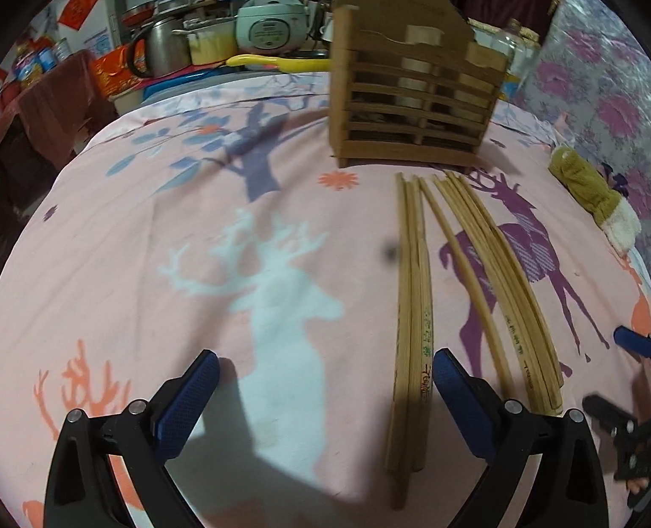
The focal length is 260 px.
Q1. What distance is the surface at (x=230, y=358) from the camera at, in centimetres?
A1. 10.9 centimetres

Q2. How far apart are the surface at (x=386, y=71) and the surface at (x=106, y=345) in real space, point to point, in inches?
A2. 9.9 inches

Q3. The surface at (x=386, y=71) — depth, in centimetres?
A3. 14.8 centimetres

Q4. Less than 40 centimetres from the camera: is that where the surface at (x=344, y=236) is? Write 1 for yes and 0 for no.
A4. 1

